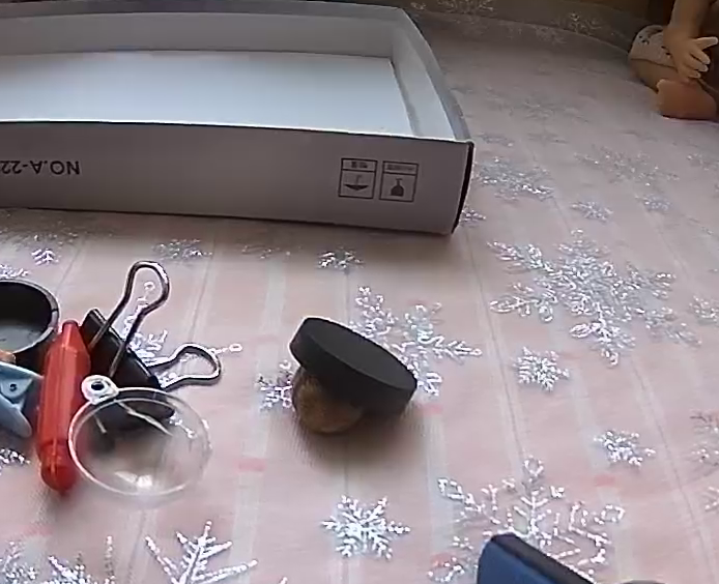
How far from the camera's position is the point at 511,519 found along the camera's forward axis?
6.73 inches

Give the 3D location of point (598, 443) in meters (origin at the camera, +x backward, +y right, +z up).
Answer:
(-0.195, 0.064, -0.039)

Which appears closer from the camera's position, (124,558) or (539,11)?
(124,558)

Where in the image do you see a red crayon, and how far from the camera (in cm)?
(63, 407), 16.3 cm

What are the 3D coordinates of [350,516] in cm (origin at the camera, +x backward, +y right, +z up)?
(-16.6, -0.1, -4.9)

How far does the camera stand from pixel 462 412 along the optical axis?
0.20m

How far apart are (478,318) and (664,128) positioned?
25.7 cm

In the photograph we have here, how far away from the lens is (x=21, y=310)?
7.85 inches

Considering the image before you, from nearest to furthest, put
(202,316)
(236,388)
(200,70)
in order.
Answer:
1. (236,388)
2. (202,316)
3. (200,70)

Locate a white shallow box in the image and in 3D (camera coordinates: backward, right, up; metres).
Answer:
(94, 169), at (-0.253, -0.090, 0.043)

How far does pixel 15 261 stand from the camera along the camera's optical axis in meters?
0.23

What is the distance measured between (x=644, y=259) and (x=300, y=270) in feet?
0.44

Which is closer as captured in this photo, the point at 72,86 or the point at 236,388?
the point at 236,388

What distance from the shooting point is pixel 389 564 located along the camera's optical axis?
6.17 inches

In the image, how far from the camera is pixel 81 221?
0.843 ft

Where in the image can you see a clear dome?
[139, 455]

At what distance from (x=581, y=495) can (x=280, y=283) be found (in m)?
0.11

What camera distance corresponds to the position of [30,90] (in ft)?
1.23

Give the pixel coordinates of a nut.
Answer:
(321,406)

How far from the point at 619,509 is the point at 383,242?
12.8 centimetres

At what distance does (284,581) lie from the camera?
5.87 inches
